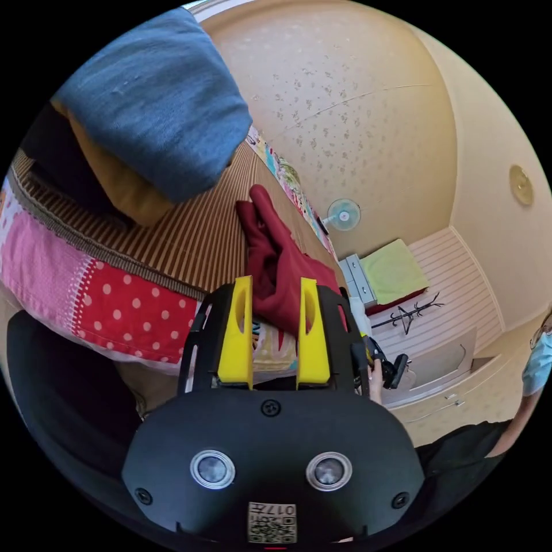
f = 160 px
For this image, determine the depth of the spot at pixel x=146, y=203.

3.2 inches

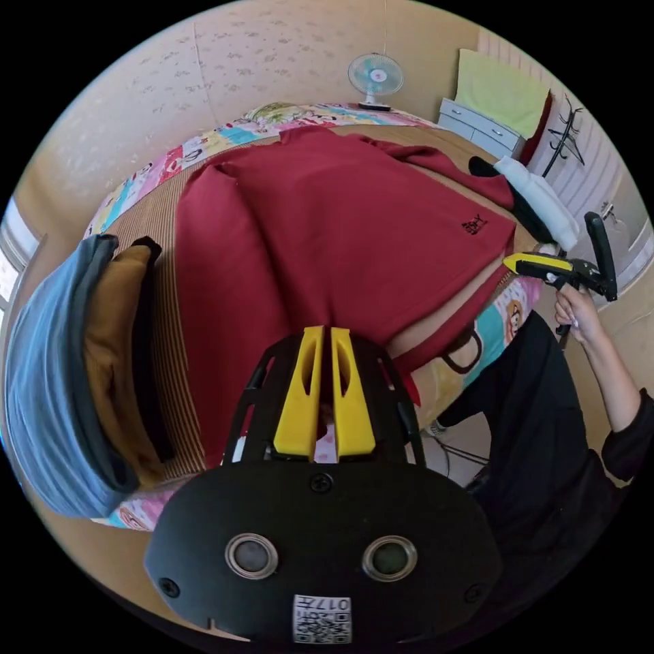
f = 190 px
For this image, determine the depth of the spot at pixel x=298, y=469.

1.9 inches

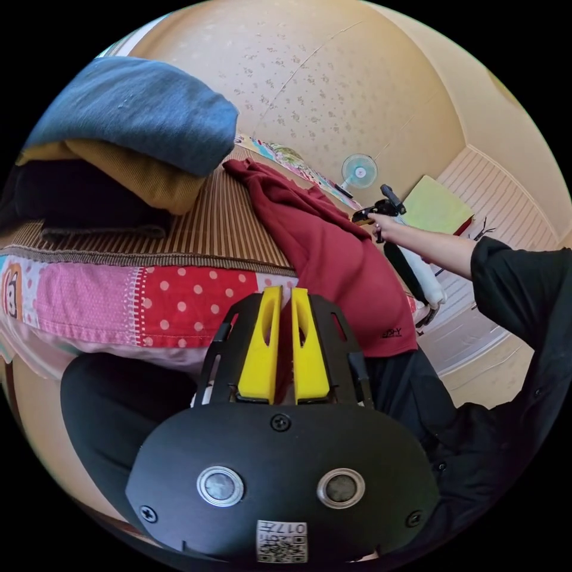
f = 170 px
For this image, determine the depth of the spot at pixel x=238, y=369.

2.7 inches

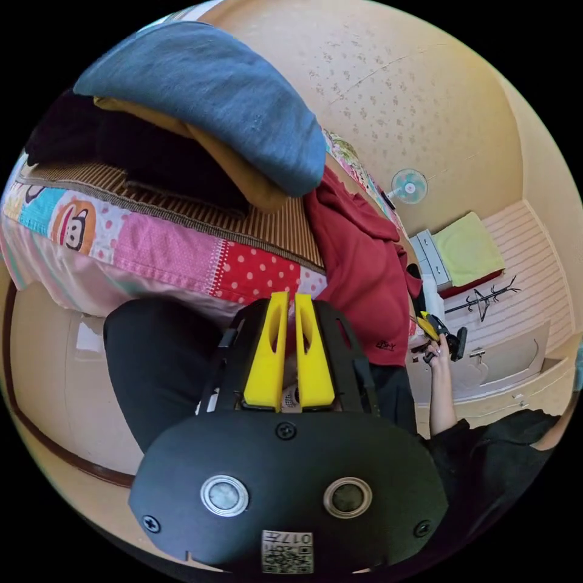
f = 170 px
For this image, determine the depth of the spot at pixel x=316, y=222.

12.2 inches

